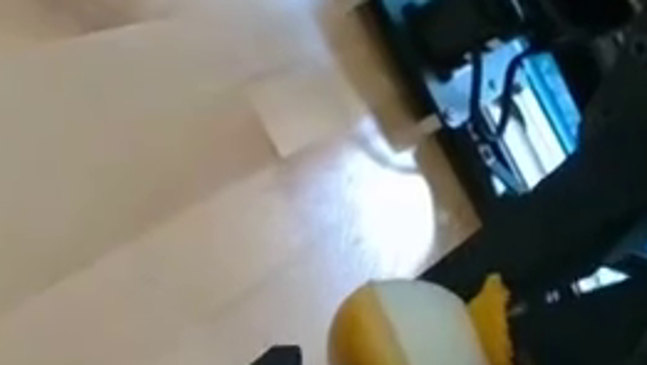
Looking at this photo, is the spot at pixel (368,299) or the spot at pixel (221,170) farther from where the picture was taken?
spot at pixel (221,170)
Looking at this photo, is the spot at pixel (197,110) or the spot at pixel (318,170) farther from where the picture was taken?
spot at pixel (318,170)
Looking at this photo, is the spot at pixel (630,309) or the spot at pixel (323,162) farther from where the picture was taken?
spot at pixel (323,162)
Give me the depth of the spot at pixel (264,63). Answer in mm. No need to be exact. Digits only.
477
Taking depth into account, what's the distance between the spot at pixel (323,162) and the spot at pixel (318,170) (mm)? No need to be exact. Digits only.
7
